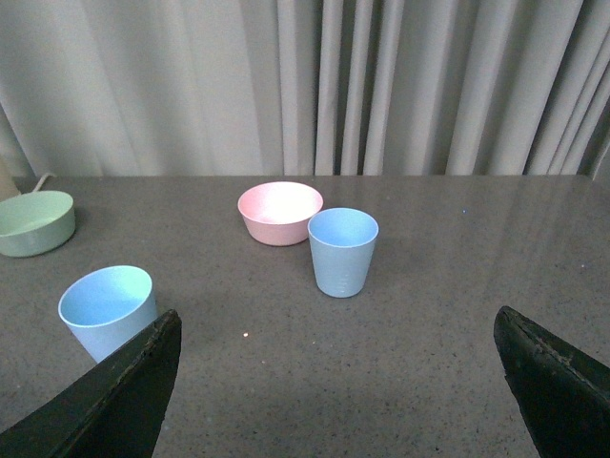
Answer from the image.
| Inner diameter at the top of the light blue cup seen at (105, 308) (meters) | 0.069 |
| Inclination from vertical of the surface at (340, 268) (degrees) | 6 |
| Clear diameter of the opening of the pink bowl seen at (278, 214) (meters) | 0.109 |
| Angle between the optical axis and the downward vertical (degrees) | 57 |
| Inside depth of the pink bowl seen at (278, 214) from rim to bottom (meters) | 0.041 |
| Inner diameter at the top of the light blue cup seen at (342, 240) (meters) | 0.074 |
